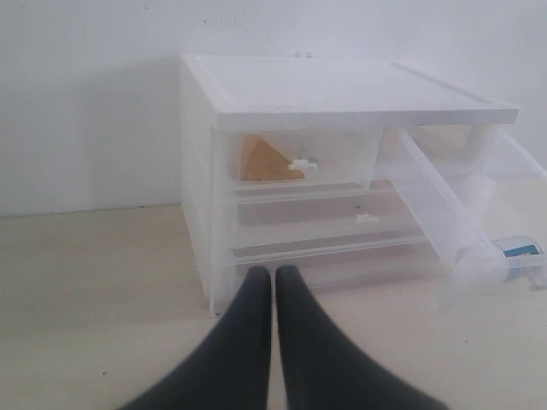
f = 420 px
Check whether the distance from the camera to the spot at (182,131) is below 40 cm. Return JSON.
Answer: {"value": false}
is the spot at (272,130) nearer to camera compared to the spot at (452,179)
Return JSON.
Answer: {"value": true}
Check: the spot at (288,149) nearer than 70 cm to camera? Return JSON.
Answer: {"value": true}
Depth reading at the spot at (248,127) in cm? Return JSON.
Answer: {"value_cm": 38.2}
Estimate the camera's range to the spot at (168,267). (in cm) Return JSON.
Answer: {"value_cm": 54.2}
